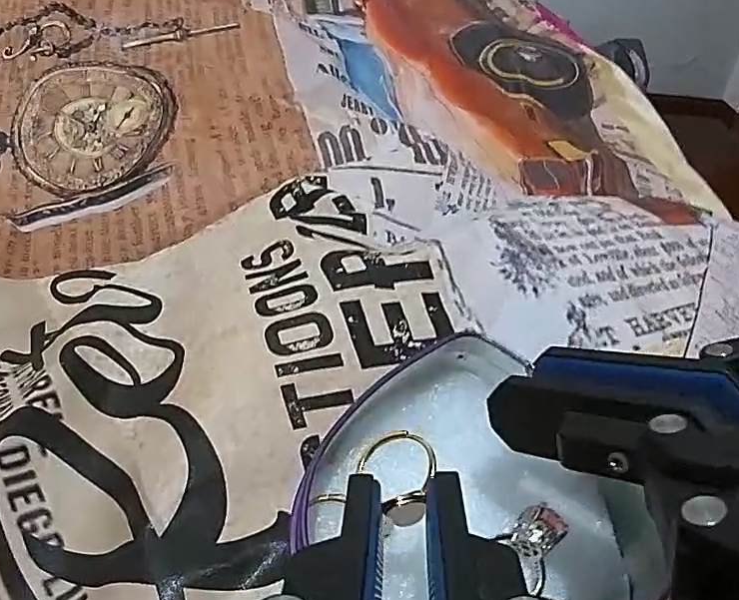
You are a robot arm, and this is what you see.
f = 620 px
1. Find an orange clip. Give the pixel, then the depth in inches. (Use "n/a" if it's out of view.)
n/a
